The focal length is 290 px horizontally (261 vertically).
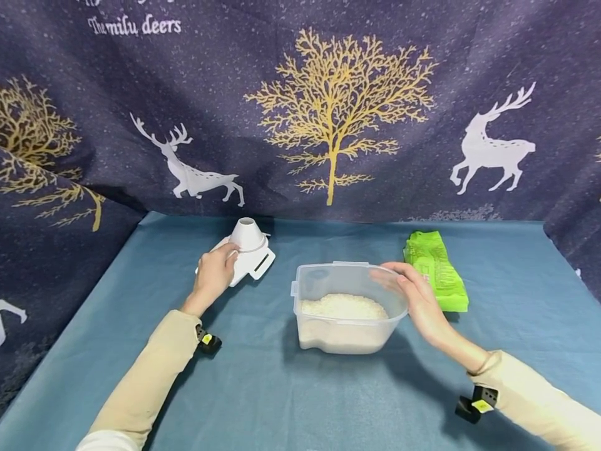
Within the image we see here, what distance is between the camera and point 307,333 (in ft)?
1.53

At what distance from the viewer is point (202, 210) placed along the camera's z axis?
0.72 meters

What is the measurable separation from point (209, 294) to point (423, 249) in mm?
430

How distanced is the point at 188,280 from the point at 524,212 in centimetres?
78.7

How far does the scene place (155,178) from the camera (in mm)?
624

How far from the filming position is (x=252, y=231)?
0.63 m

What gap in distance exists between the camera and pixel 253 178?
61.4cm

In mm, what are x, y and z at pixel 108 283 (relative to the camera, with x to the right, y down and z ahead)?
(-382, 127, 591)

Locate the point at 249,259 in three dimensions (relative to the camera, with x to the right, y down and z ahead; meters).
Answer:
(-0.103, 0.077, 0.595)

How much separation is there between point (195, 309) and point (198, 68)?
40.1cm

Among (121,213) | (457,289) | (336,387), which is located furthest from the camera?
(121,213)

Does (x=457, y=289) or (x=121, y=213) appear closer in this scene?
(x=457, y=289)

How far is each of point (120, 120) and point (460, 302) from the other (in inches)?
27.57

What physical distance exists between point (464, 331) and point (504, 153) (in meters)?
0.39

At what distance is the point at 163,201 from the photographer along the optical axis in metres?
0.70

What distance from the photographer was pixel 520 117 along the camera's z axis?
0.52 m

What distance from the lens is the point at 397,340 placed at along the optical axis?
0.51 metres

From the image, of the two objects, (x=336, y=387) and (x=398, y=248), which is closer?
(x=336, y=387)

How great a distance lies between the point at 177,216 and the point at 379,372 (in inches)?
23.60

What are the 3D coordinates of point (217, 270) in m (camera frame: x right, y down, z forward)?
(-0.146, 0.088, 0.520)

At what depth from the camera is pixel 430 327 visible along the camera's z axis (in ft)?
1.22

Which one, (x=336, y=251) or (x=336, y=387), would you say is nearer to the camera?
(x=336, y=387)

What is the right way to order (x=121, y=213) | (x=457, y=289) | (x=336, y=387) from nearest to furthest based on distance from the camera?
(x=336, y=387) → (x=457, y=289) → (x=121, y=213)
